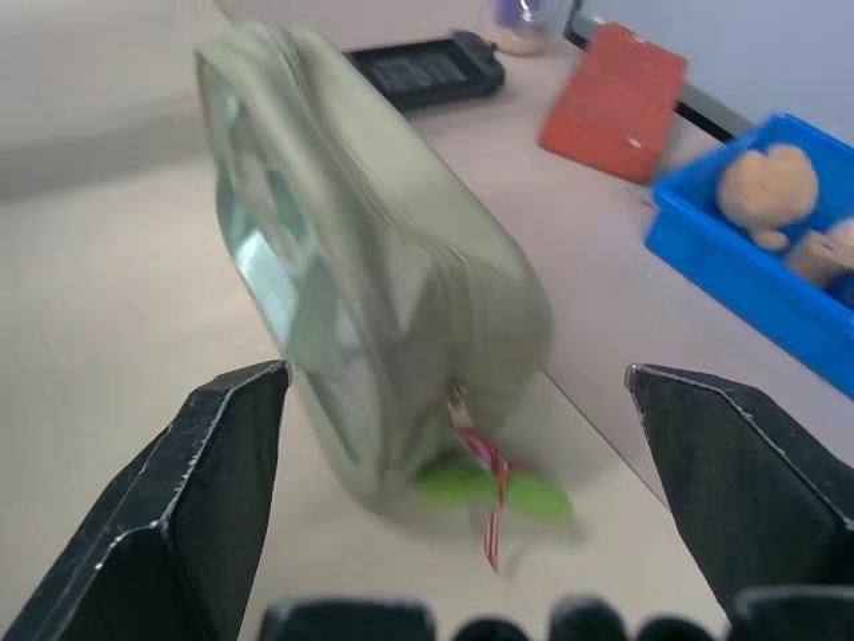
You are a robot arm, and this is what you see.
The plush at (766, 190) has a width of 7.8 centimetres.
